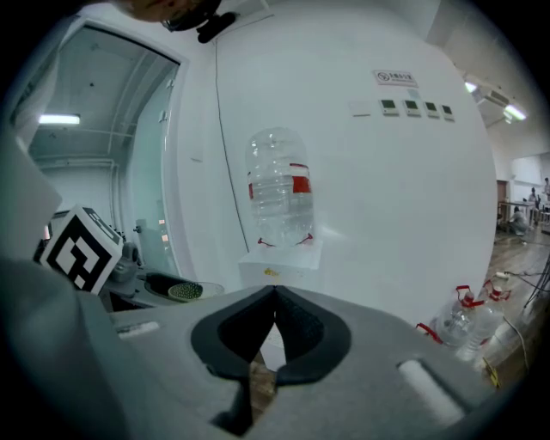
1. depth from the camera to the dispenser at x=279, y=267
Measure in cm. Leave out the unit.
40.9
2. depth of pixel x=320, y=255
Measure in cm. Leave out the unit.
43.6
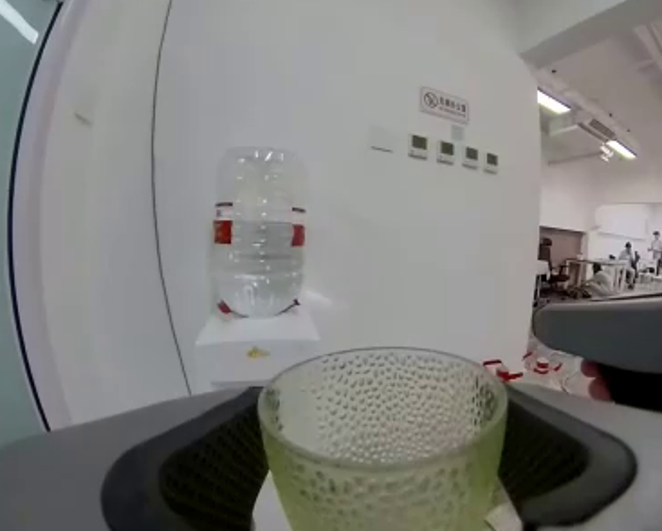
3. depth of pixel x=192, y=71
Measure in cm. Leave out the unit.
76.5
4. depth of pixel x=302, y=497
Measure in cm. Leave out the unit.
7.4
